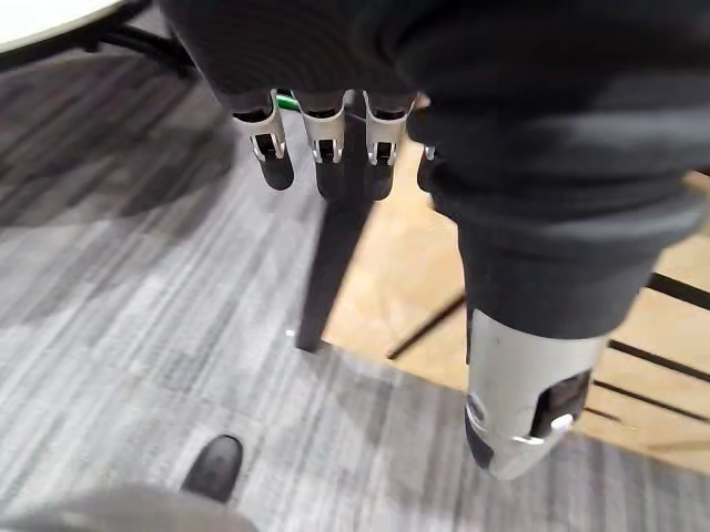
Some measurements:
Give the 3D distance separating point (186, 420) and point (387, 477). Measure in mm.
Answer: About 378 millimetres
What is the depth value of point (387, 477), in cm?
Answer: About 63.0 centimetres
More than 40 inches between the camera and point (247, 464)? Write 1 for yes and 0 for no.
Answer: 0
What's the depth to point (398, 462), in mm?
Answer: About 645 millimetres
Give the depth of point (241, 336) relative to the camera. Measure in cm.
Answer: About 66.8 centimetres
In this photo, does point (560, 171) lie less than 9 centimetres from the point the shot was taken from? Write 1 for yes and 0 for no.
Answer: 1
